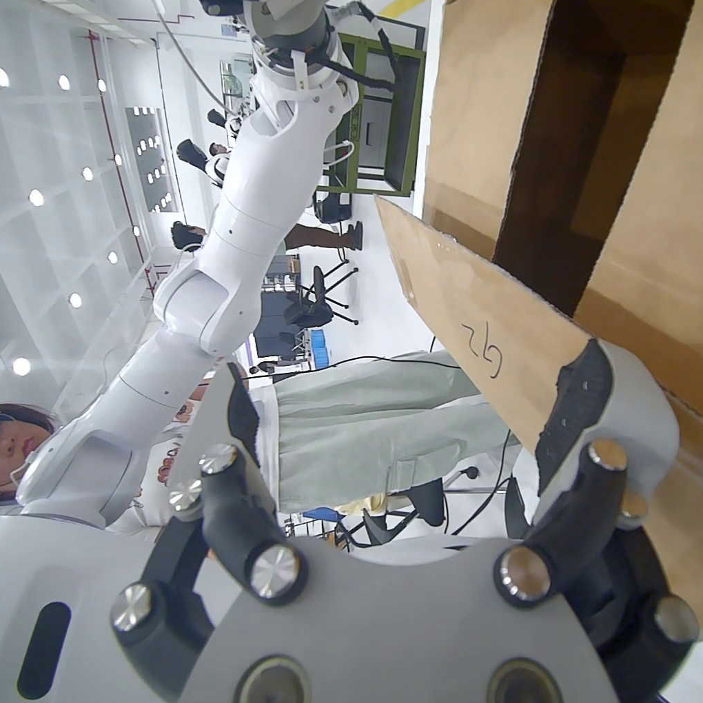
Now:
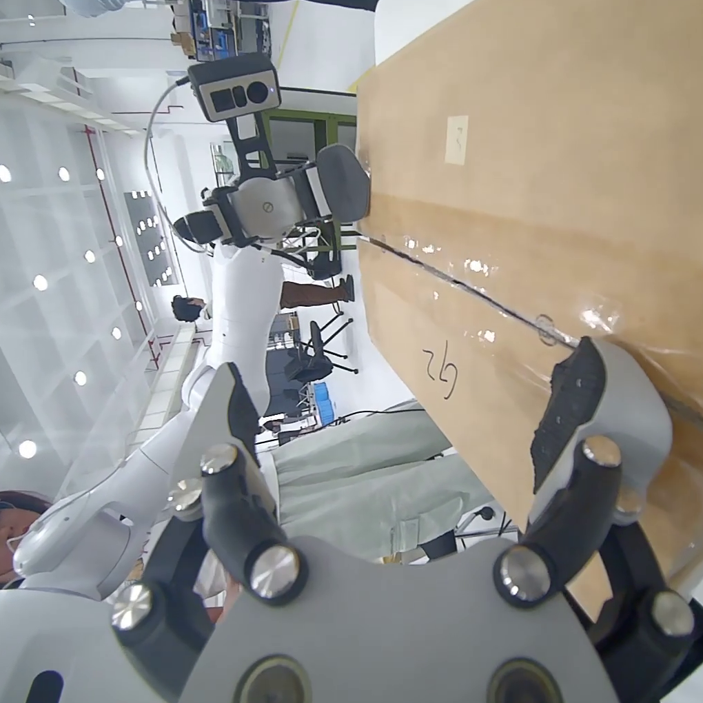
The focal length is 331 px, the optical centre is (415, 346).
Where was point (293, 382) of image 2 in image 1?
[291, 326]
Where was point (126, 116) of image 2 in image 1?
[132, 23]
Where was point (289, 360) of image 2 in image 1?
[288, 304]
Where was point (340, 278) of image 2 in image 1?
[348, 223]
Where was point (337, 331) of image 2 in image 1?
[340, 279]
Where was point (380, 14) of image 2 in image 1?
out of view
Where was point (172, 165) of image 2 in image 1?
[178, 81]
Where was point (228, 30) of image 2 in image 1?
out of view
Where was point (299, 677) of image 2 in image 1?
on the gripper
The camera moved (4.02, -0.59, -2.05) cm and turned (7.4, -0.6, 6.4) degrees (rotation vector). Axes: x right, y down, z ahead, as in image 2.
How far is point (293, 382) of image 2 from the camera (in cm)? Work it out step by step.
Same point in image 1: (291, 326)
Lens distortion: small
With the camera's turn undone = (291, 326) rotated by (-7.4, 0.6, -6.4) degrees = (295, 382)
Parallax in x = 295 - 293 = 2 px, too small to triangulate
Estimated depth ≈ 323.7 cm
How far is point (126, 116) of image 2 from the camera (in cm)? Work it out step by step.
Same point in image 1: (132, 23)
Lens distortion: too large to triangulate
Estimated depth ≈ 460.7 cm
